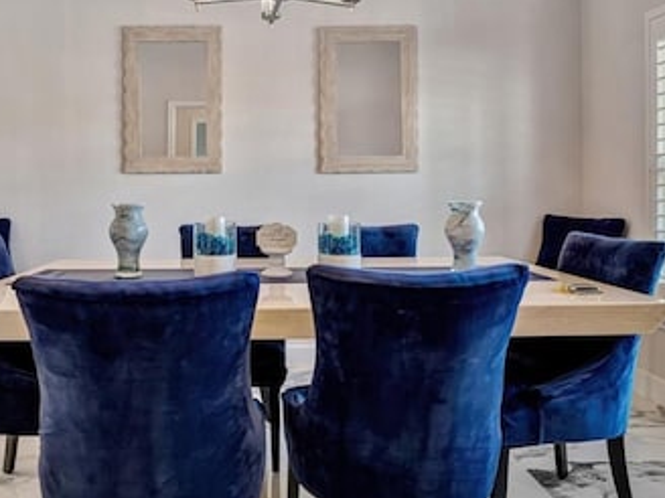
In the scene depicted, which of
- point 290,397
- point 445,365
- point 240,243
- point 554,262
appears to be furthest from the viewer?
point 554,262

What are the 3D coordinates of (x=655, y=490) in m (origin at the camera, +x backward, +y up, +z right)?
(-2.52, -0.84, 1.12)

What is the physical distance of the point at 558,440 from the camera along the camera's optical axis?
1950 millimetres

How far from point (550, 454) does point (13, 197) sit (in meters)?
3.15

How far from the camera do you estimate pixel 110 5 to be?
3.66 m

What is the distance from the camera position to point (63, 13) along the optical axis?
143 inches

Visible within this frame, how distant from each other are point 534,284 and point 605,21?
2.36 m

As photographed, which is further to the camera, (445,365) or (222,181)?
(222,181)

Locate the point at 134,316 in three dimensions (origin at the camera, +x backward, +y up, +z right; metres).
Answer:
(-1.20, -0.13, -0.38)

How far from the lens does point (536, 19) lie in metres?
3.99

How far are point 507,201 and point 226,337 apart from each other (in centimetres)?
310

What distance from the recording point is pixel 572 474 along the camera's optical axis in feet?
8.67

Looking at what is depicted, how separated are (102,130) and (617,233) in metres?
2.97

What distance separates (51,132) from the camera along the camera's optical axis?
370cm

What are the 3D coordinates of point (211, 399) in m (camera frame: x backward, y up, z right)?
(-1.34, -0.31, -0.25)

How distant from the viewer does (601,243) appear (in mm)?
2351

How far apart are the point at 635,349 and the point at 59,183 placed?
3.13 m

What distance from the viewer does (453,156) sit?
402 centimetres

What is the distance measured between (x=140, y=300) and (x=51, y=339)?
22 centimetres

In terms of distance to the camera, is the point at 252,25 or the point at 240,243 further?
the point at 252,25

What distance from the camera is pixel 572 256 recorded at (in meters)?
2.49

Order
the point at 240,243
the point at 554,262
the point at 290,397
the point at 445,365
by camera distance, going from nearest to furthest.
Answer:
the point at 445,365
the point at 290,397
the point at 240,243
the point at 554,262

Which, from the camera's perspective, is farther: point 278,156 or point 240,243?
point 278,156
